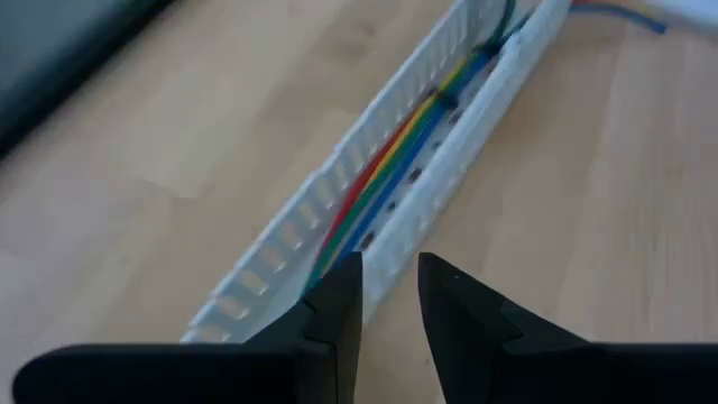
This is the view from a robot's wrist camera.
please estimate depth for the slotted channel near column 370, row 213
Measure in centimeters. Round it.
Roughly 21 centimeters from the viewpoint.
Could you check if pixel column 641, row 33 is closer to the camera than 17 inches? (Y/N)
Y.
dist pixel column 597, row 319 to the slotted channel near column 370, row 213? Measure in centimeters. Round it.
Close to 13 centimeters.
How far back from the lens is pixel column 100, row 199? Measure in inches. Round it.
Its depth is about 9 inches.
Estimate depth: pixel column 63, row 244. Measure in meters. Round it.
It's 0.21 meters away.
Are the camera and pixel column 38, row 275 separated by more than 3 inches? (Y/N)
Y.
